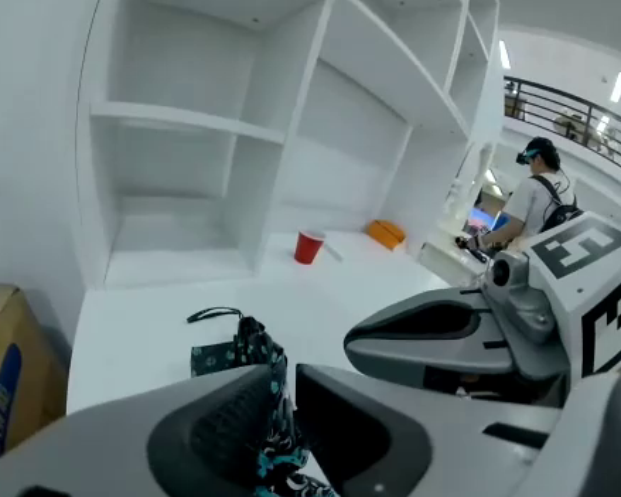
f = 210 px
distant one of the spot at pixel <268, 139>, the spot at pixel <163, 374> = The spot at pixel <268, 139>
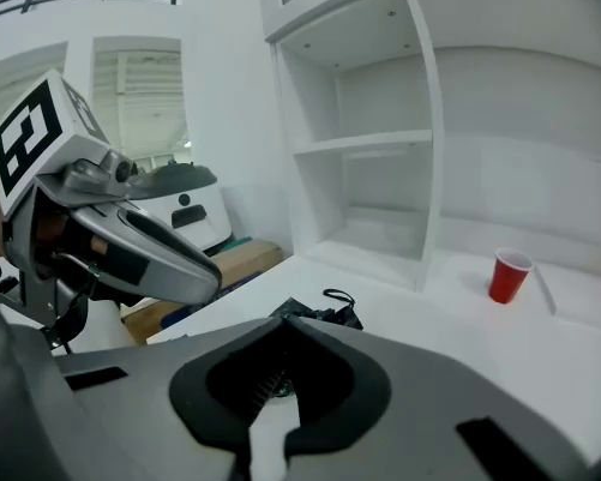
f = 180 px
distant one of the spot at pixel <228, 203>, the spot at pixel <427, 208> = The spot at pixel <228, 203>
